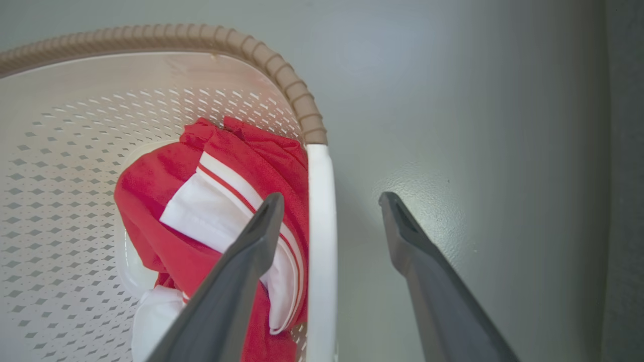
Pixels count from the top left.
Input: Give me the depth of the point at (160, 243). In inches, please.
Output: The distance between the camera and the point at (160, 243) comes out to 6.5 inches.
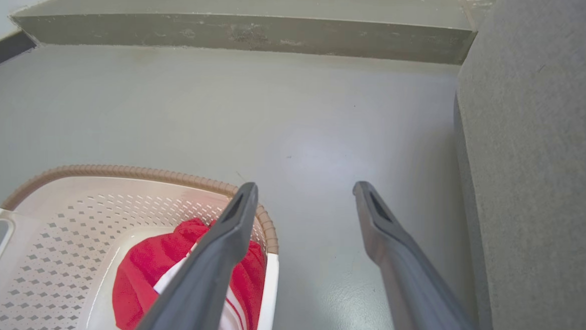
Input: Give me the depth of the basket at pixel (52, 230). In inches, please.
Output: The distance between the camera and the basket at pixel (52, 230) comes out to 9.9 inches.
